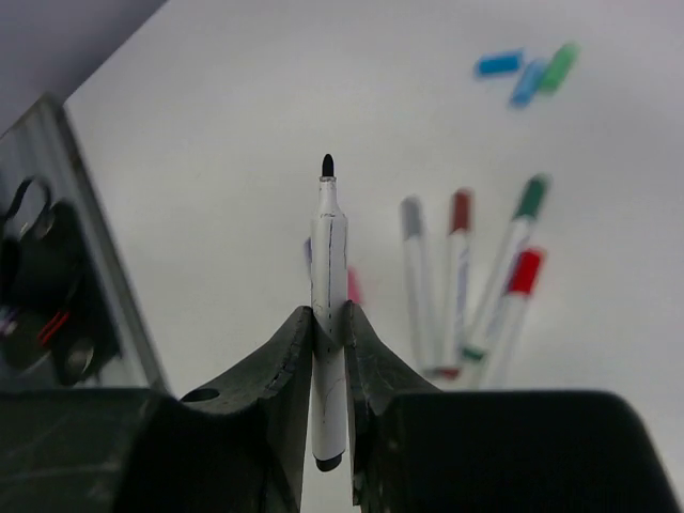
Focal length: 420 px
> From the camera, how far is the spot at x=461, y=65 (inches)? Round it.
13
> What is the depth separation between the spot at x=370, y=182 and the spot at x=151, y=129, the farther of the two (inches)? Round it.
5
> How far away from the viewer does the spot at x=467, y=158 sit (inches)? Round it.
12
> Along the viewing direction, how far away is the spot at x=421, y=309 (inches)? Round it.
11
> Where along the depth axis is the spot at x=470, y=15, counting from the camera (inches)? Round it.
13
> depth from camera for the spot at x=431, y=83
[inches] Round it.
13
